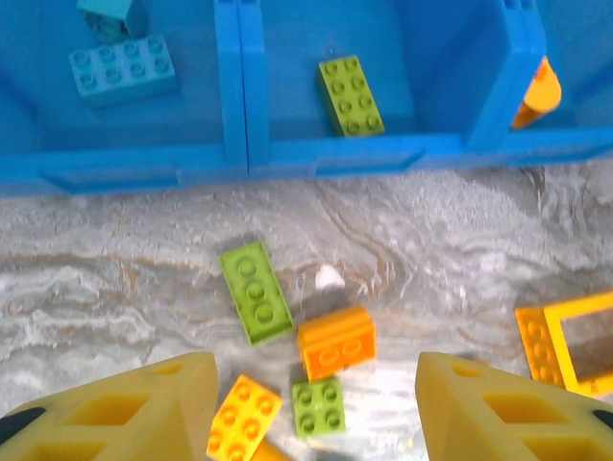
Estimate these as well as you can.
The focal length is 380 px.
**Of point (x=508, y=204) and the long green brick at (x=256, y=292), which sits deeper in the scene?**
point (x=508, y=204)

**Of the orange brick at (x=335, y=343) and point (x=466, y=289), which sits deeper in the scene?**
point (x=466, y=289)

**what is distance of point (x=239, y=246) to the camera
[millimetres]**
267

**depth from camera for the teal brick at (x=122, y=65)
[millimetres]**
255

**Length of the straight line joining point (x=299, y=59) and the long green brick at (x=256, y=292) in millimetres?**
185

